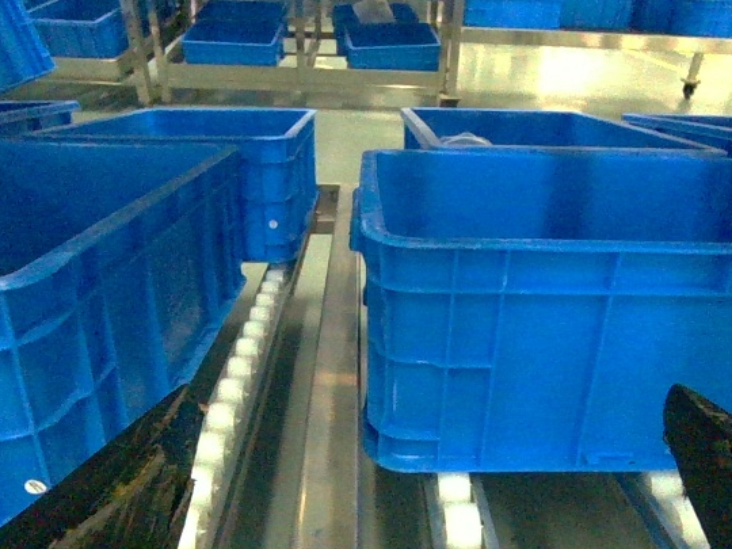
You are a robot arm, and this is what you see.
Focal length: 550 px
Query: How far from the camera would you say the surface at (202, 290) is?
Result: About 51.2cm from the camera.
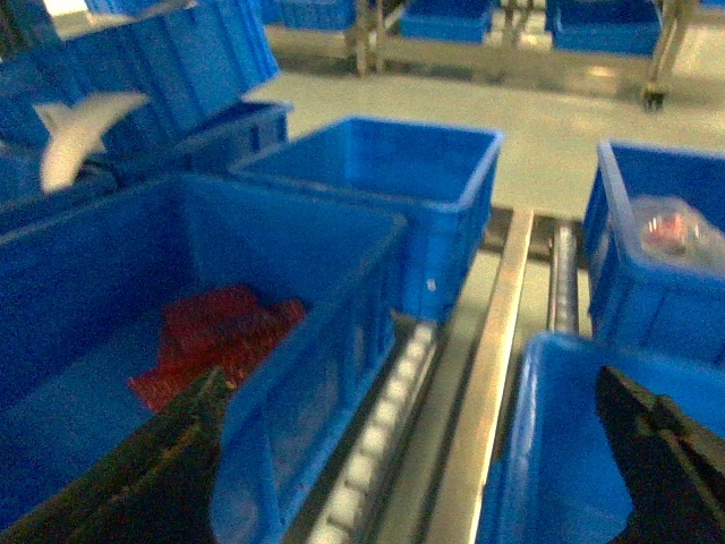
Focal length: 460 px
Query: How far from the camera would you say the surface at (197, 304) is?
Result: About 55.9cm from the camera.
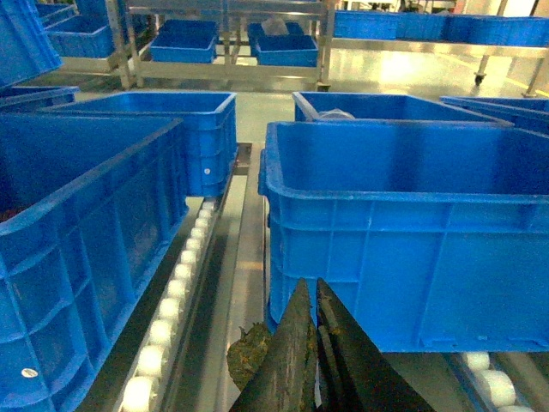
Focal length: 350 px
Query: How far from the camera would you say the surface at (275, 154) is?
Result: About 34.7cm from the camera.
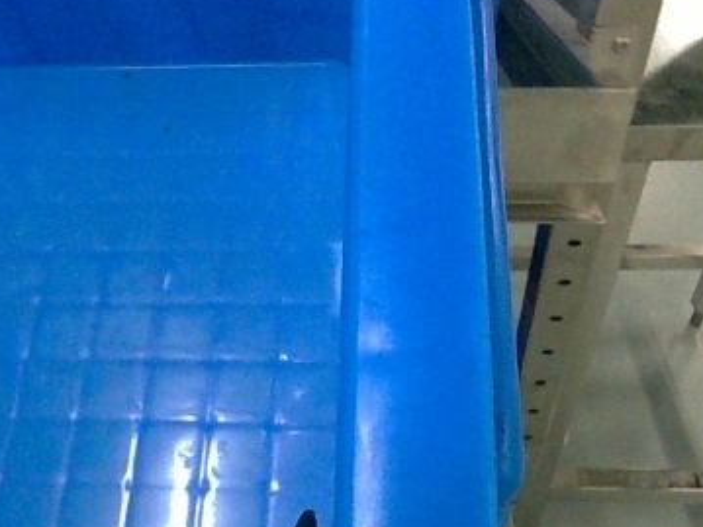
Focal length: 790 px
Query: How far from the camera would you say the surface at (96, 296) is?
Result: About 26.1cm from the camera.
